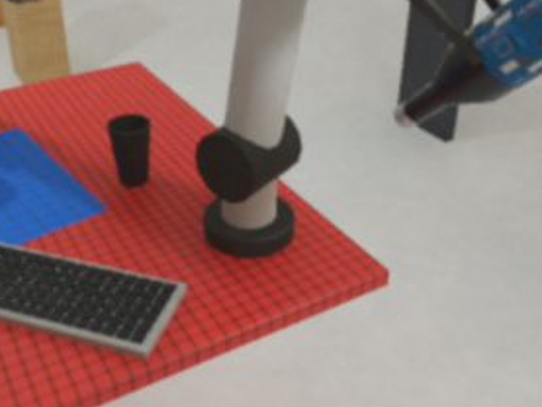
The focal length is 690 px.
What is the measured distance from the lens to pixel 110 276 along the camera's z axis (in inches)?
36.06

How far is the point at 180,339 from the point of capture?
84.9 centimetres

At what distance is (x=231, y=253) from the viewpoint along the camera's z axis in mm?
978

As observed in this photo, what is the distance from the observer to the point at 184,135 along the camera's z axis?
1.290 meters

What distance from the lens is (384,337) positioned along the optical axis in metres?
1.999

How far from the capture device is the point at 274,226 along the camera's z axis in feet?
3.255

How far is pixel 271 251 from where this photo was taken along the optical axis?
982 millimetres

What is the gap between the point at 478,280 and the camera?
2.218 meters

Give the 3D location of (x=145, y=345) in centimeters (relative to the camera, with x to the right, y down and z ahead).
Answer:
(-14.9, 16.8, 81.9)

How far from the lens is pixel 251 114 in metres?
0.876
